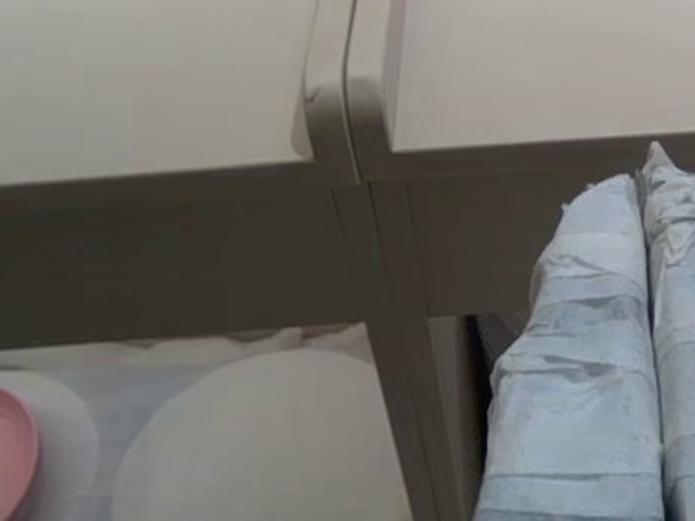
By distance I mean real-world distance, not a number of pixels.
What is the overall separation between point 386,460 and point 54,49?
417 millimetres

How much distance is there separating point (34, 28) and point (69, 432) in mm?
446

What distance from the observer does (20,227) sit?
0.404 m

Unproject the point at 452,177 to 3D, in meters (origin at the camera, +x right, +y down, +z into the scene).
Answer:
(0.041, -0.032, 0.370)

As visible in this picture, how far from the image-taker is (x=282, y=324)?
0.443 metres

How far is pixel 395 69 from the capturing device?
0.391 metres

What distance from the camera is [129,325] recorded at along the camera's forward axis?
0.446 metres

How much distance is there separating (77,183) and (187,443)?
462 millimetres

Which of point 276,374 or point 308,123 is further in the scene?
point 276,374

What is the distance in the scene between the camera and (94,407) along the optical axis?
2.820ft

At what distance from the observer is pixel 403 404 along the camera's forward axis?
18.96 inches

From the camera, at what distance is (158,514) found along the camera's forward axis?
770mm

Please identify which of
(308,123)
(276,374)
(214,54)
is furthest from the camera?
(276,374)

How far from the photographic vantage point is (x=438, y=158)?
0.366m

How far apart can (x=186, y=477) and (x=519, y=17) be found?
1.644 feet

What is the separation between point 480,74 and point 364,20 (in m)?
0.051

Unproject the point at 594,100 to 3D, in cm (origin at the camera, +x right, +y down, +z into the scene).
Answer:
(9.8, -6.4, 37.0)

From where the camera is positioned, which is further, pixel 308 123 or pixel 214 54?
pixel 214 54

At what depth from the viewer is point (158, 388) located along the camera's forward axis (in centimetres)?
86.6

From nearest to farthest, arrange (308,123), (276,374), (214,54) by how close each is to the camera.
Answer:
(308,123) < (214,54) < (276,374)

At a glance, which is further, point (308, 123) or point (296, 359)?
point (296, 359)

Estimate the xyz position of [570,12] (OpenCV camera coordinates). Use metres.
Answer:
(0.101, -0.113, 0.421)

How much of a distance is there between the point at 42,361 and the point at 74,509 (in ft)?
0.578
